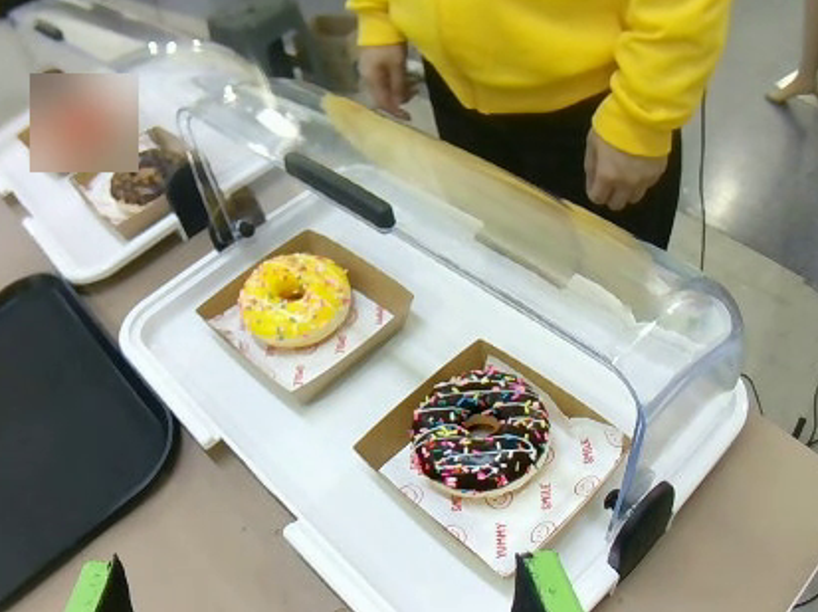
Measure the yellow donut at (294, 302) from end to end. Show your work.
Real size ≈ 8.9 cm
Edges: (239, 310), (349, 291)
Apparent size = sqrt((349 - 239)^2 + (310 - 291)^2) = 112 px
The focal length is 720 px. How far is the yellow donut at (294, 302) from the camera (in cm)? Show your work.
Distance = focal length * real size / apparent size = 720 * 8.9 / 112 = 57.2 cm
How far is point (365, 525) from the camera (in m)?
0.483
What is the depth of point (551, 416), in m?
0.486
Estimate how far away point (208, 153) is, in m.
0.624
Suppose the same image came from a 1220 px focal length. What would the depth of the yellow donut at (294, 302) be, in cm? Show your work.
Distance = focal length * real size / apparent size = 1220 * 8.9 / 112 = 96.9 cm
